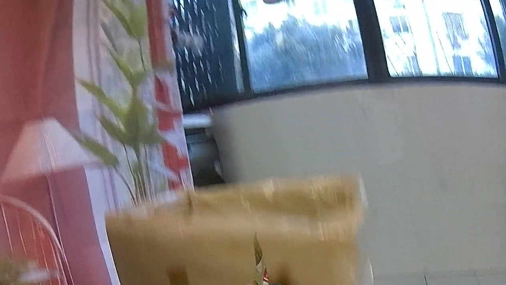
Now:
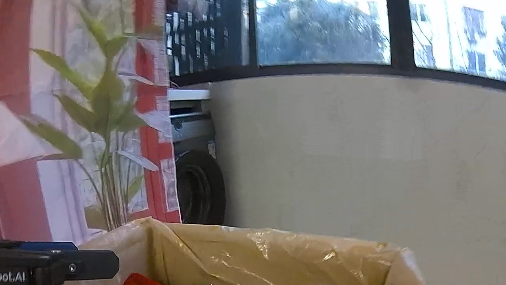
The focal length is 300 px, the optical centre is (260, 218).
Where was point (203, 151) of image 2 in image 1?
[211, 169]
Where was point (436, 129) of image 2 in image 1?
[412, 128]
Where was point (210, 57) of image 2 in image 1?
[208, 88]
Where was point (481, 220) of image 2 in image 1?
[466, 205]
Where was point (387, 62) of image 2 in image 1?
[365, 76]
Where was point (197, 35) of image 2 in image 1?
[194, 68]
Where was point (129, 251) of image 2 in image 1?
[177, 208]
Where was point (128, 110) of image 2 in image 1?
[152, 130]
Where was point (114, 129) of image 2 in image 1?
[142, 144]
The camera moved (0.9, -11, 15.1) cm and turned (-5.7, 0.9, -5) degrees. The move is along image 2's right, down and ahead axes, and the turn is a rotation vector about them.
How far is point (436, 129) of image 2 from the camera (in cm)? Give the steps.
In image 1: (412, 128)
Lens distortion: too large to triangulate
Depth by eye ≈ 104.8 cm
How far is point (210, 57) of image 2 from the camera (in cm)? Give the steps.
In image 1: (208, 88)
Lens distortion: too large to triangulate
Depth by eye ≈ 147.7 cm
